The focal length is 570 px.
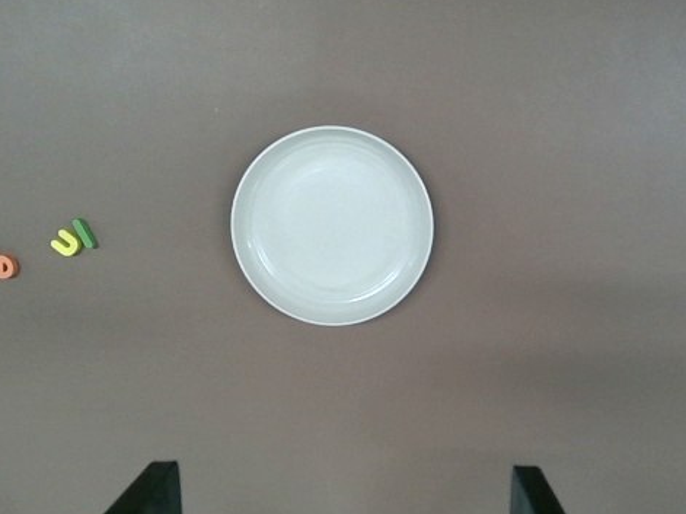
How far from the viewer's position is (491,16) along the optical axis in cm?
52.7

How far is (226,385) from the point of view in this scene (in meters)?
0.628

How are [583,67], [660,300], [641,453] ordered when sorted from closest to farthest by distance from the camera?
[583,67], [660,300], [641,453]

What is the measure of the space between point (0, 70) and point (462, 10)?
44.6 cm

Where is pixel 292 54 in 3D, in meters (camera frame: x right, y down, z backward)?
(-0.048, -0.193, -0.548)

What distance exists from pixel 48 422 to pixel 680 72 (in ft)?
2.509

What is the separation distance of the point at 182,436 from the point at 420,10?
0.515 meters

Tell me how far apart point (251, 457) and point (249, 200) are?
296 millimetres

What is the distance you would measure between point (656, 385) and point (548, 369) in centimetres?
12.3

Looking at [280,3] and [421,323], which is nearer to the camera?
[280,3]

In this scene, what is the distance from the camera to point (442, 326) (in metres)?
0.595

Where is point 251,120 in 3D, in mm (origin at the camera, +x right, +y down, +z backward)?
(-89, -134, -564)

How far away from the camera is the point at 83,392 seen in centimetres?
64.2

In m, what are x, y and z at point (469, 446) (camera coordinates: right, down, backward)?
(0.143, 0.214, -0.621)

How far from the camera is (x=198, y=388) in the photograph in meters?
0.631

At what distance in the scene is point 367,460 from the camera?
25.00 inches

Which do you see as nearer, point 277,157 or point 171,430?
point 277,157

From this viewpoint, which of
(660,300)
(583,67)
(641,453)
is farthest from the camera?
(641,453)

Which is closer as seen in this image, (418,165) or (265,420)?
(418,165)

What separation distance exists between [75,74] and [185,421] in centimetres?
37.7

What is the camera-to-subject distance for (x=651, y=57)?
20.59 inches

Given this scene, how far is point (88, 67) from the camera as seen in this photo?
565mm

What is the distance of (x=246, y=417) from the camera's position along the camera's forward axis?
0.634 metres
